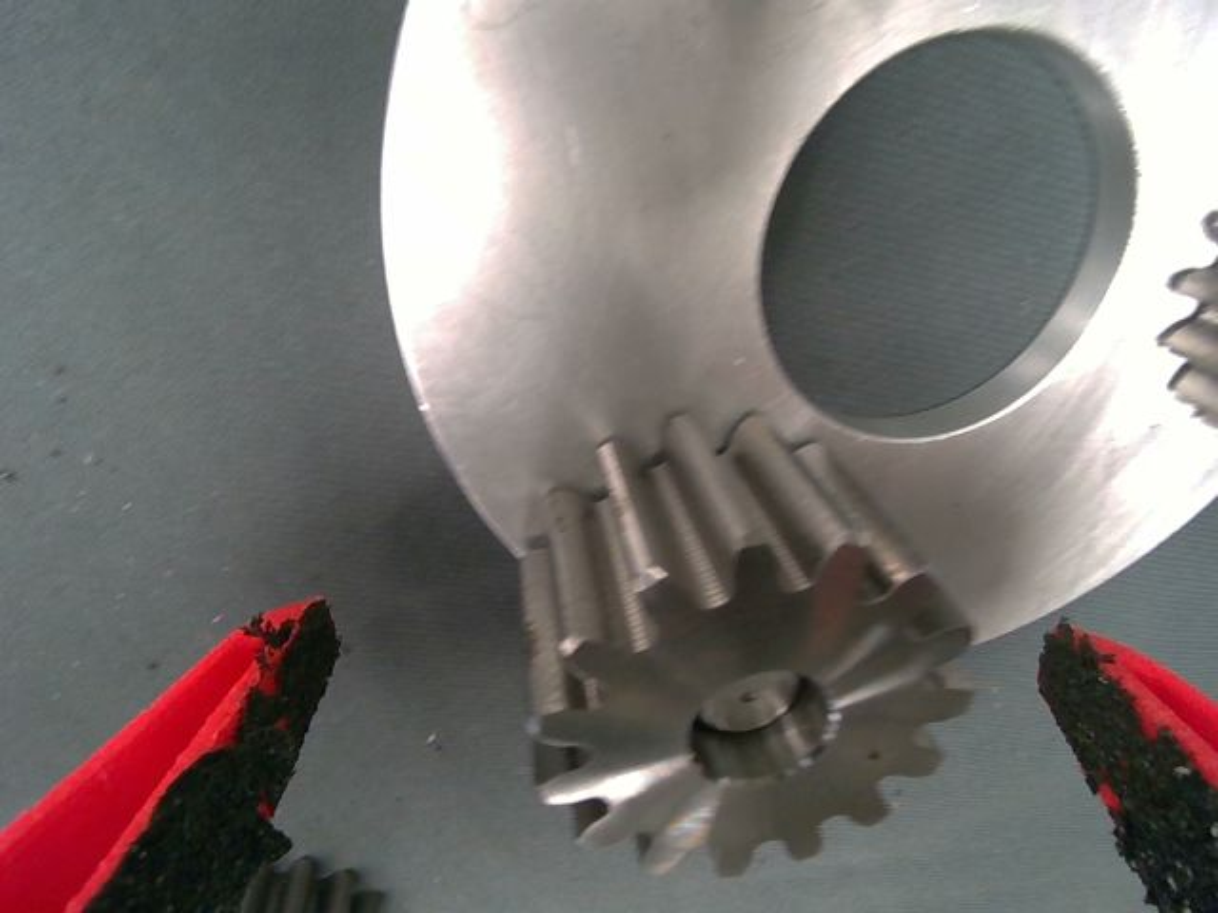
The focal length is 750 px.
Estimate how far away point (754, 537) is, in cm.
7.6
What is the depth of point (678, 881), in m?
0.156
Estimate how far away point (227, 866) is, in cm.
7.2
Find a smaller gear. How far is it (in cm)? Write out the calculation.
Location: (743, 638)
Endpoints: (534, 657), (965, 627)
Size in the image = √((965 − 534)² + (657 − 627)²) = 432 px
Physical size ≈ 4.8 cm
Depth = focal length × physical size ÷ size in the image = 750 × 4.8 ÷ 432 = 8.3 cm
